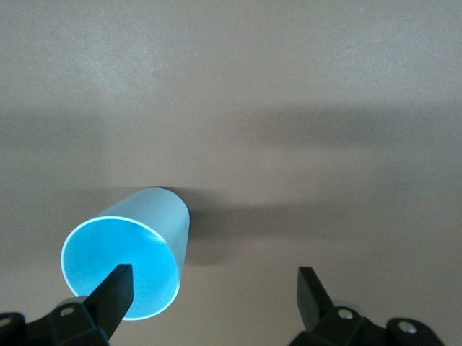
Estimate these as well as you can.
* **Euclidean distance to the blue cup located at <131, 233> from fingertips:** 5 inches
